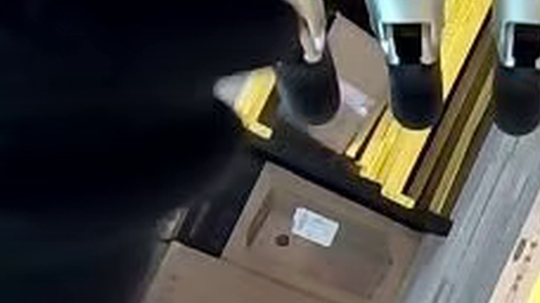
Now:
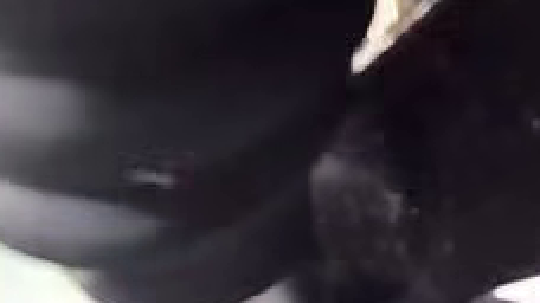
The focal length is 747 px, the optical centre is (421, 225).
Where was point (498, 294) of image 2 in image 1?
out of view
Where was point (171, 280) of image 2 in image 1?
on the gripper
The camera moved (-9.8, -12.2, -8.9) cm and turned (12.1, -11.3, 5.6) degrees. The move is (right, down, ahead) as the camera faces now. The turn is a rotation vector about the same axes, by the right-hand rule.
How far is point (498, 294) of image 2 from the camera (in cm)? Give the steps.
Same point in image 1: out of view, so can't triangulate
Depth ≈ 12.6 cm
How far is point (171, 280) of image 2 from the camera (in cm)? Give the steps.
Same point in image 1: it moves with the camera, so can't triangulate
Depth ≈ 8.9 cm
